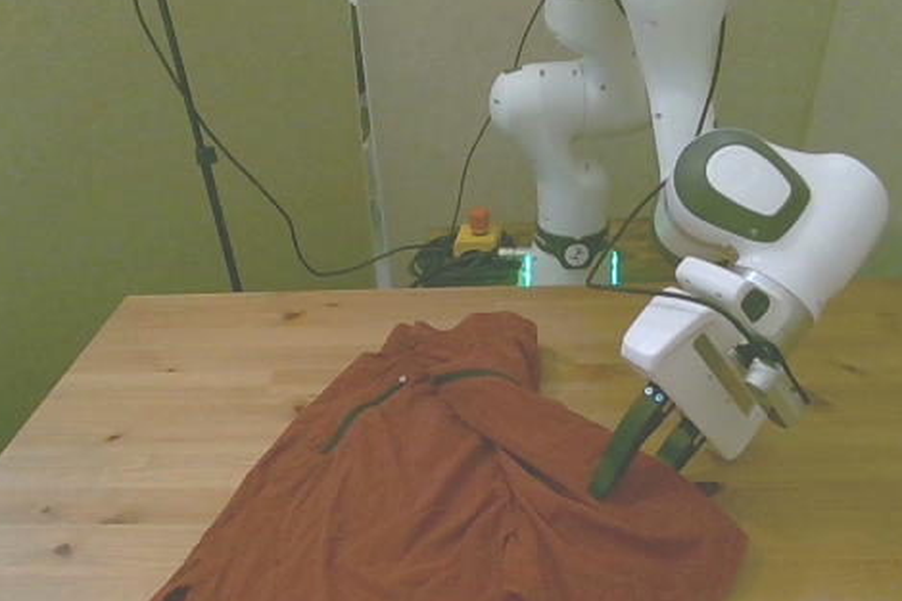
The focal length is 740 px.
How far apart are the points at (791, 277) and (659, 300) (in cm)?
11.2
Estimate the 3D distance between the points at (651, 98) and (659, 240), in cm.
14.6
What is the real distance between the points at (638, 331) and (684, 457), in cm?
14.2
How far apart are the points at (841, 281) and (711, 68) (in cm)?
25.9
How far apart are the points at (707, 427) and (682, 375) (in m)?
0.080
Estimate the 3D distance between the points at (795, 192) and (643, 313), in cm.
15.7
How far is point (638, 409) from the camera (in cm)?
60.4
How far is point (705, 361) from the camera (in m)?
0.591
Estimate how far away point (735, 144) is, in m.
0.603
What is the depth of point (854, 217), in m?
0.593
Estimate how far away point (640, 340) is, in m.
0.567
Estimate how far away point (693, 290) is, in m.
0.579
